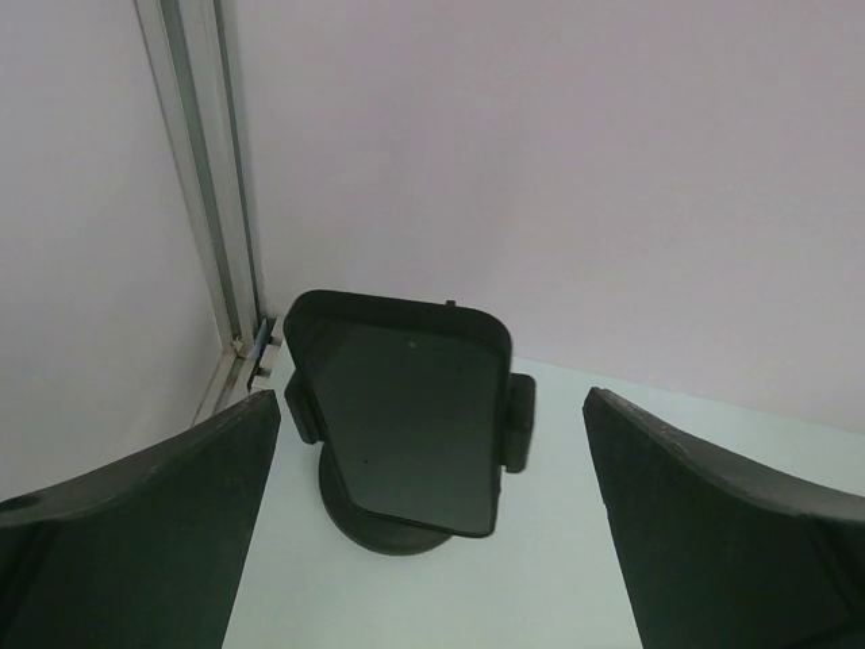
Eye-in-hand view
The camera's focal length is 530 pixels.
- How far are the gripper fingertips from the round-based black stand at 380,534? Tell me briefly.
- 8.6 in.
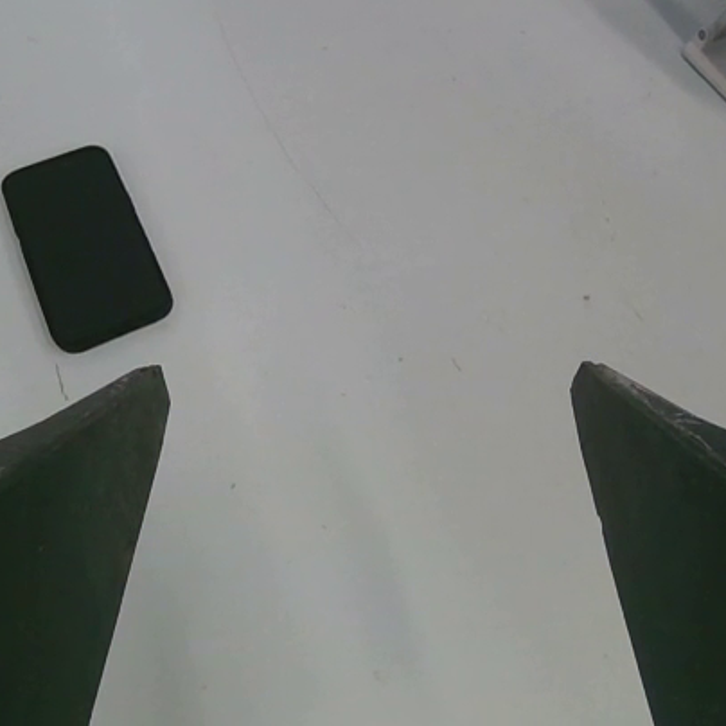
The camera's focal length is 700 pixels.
- How far are the gripper fingertips from the phone at 90,259? Tell me briefly.
- 13.9 in.
